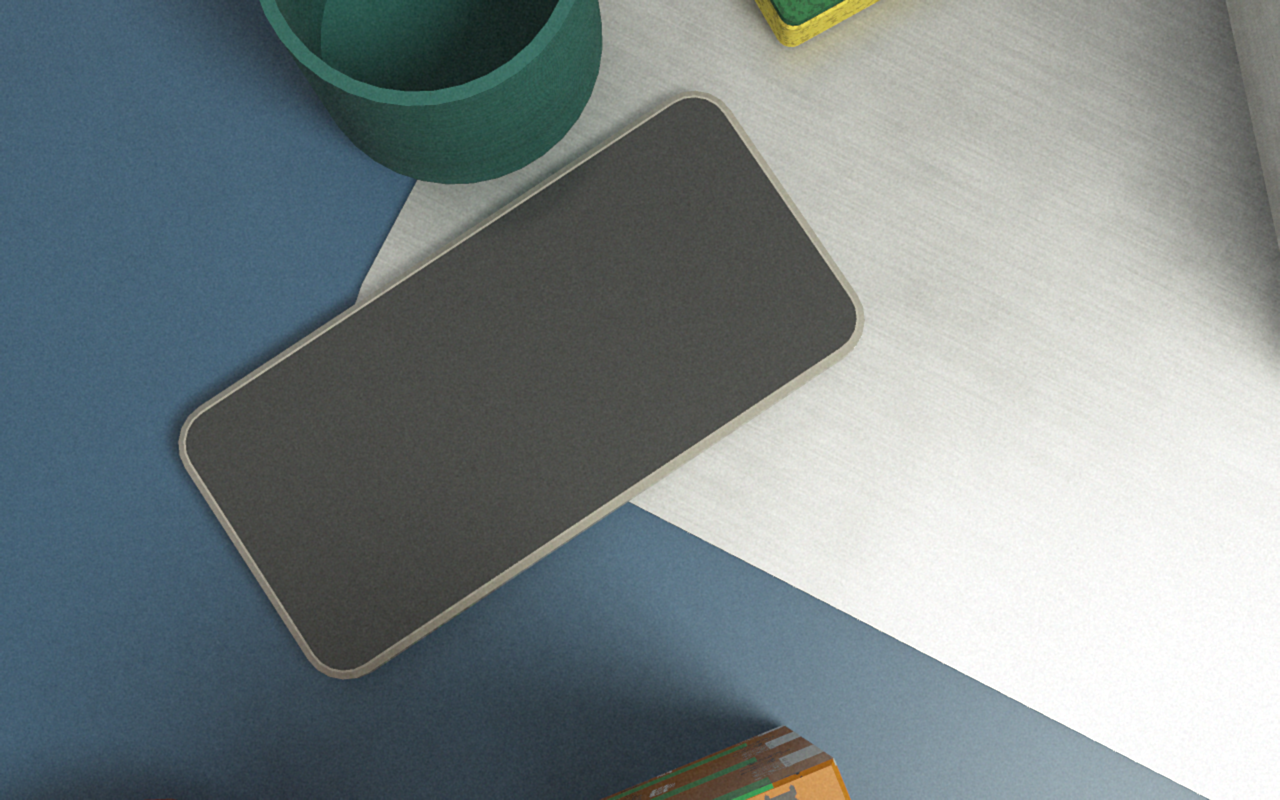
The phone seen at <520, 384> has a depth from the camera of 54 centimeters.
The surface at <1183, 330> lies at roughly 55 centimeters from the camera.
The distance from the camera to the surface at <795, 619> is 54 centimeters.
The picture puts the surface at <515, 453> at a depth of 54 centimeters.
